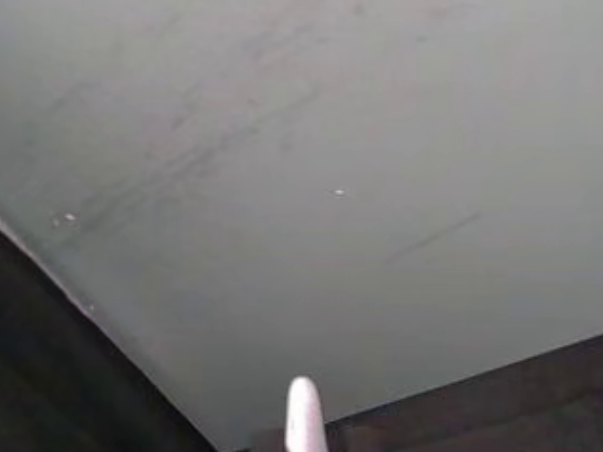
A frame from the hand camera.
Prompt: Quick one: depth of the surface at <552, 212>? [centimetres] Return JSON.
Response: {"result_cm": 71.1}

Prompt: Quick one: depth of the surface at <69, 397>? [centimetres] Return JSON.
Response: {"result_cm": 96.5}

Prompt: Quick one: depth of the surface at <170, 46>? [centimetres] Return JSON.
Response: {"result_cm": 73.5}

